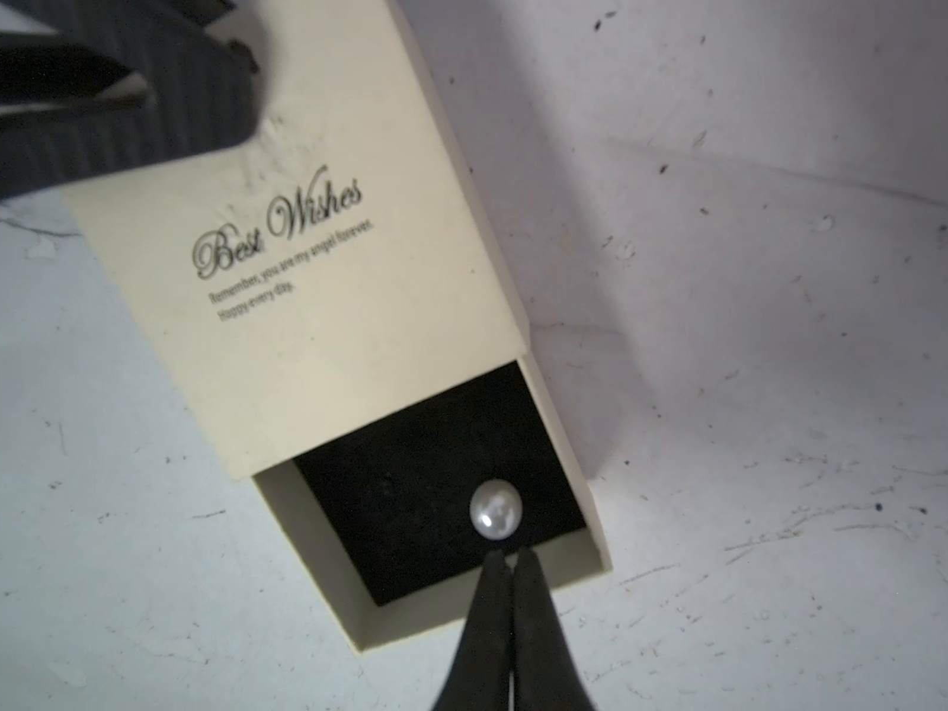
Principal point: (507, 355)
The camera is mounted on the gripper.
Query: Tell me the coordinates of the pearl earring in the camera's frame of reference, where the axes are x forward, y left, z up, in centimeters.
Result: (11.0, 0.4, -4.2)
